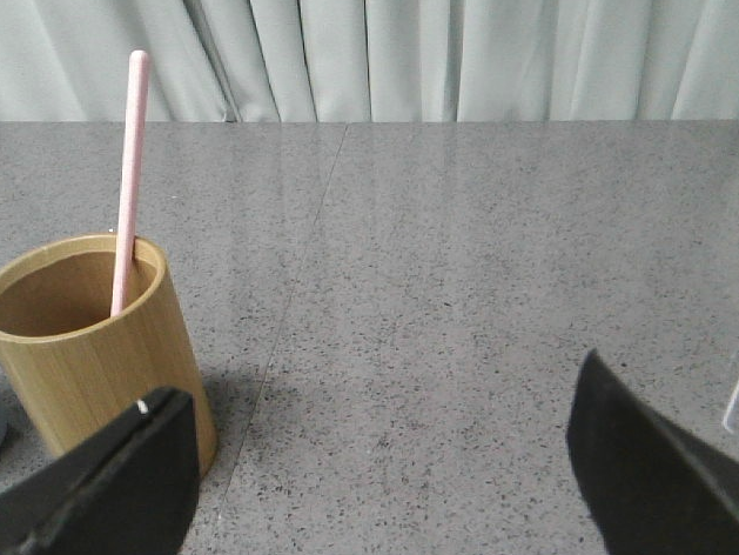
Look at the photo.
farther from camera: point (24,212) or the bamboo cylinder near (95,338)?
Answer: Point (24,212)
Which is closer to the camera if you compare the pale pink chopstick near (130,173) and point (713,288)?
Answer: The pale pink chopstick near (130,173)
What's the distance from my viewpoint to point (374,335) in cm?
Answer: About 41.8 centimetres
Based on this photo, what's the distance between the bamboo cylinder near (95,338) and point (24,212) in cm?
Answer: About 42.8 centimetres
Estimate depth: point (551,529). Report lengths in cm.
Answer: About 29.8 centimetres
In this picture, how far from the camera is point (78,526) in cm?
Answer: About 7.6 centimetres
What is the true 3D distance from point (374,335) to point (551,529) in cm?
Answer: About 17.2 centimetres
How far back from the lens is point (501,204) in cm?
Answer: About 55.8 centimetres
